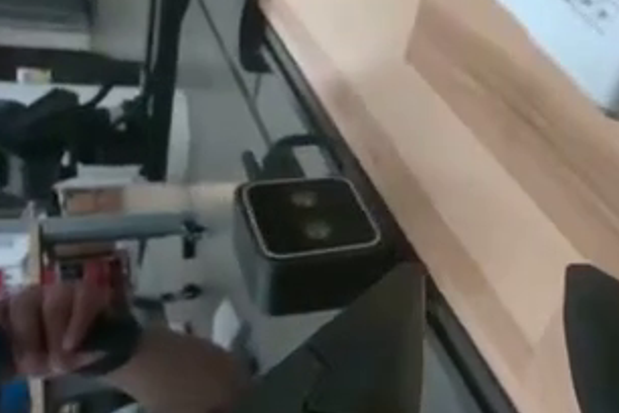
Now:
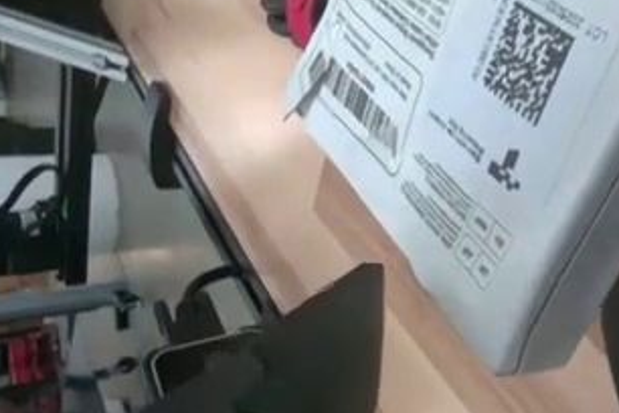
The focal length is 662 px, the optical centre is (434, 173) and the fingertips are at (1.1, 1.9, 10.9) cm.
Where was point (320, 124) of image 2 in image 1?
out of view
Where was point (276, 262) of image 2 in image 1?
[364, 124]
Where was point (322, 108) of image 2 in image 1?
out of view
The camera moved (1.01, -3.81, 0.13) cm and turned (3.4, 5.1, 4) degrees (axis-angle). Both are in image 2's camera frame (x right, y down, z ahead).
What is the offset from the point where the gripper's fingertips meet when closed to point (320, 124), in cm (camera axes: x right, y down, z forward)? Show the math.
In image 1: out of view, so can't triangulate
Depth by eye ≈ 13.4 cm
Right of the camera = (x − centre x) × depth ÷ focal length = (320 − 434) × 13.4 ÷ 662 = -2.3 cm
Down from the camera = (y − centre y) × depth ÷ focal length = (124 − 173) × 13.4 ÷ 662 = -1.0 cm
Offset = (right, down, depth) − fingertips = (-2.3, -1.0, 13.4) − (1.1, 1.9, 10.9) = (-3.4, -2.9, 2.5) cm
Between the fingers? no
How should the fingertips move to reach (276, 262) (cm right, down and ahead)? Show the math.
In image 1: (364, 124)
Lens distortion: small
Corrected for the turn = (364, 124) rotated by (-3.4, -5.1, -4) degrees = (302, 170)
Shift in y = 170 − 262 = -92 px
Pixels from centre = 170 − 173 = -3 px
Depth = (focal length × move down − pixels from centre × move ahead) ÷ shift = (662 × (-3.81) − (-3) × 0.13) ÷ (-92) = (-2522.22 − (-0.39)) ÷ (-92) = -2521.83 ÷ (-92) = 27.4 cm
Right of the camera = (x − centre x) × depth ÷ focal length = (276 − 434) × 27.4 ÷ 662 = -6.5 cm
Down from the camera = (y − centre y) × depth ÷ focal length = (262 − 173) × 27.4 ÷ 662 = 3.7 cm
Offset = (right, down, depth) − fingertips = (-6.5, 3.7, 27.4) − (1.1, 1.9, 10.9) = (-7.6, 1.8, 16.5) cm
Between the fingers? no
